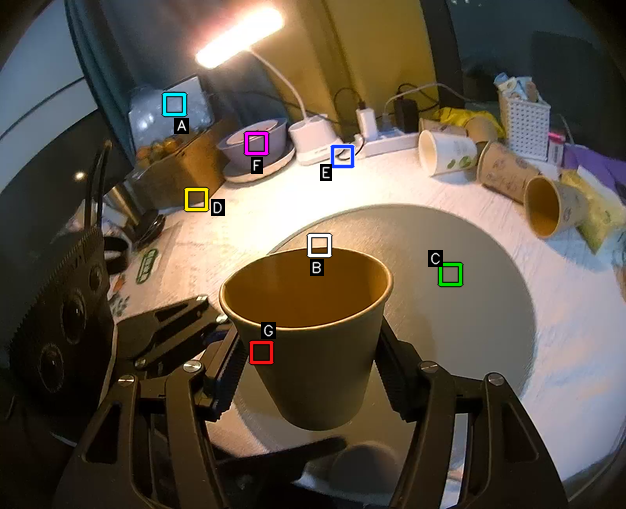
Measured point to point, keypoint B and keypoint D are 361 mm apart.
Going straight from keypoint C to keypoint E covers 347 mm.
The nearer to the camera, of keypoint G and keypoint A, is keypoint G.
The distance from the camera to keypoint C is 212 mm.
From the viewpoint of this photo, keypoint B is 300 mm away.
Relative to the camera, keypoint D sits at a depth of 504 mm.
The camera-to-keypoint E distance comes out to 466 mm.
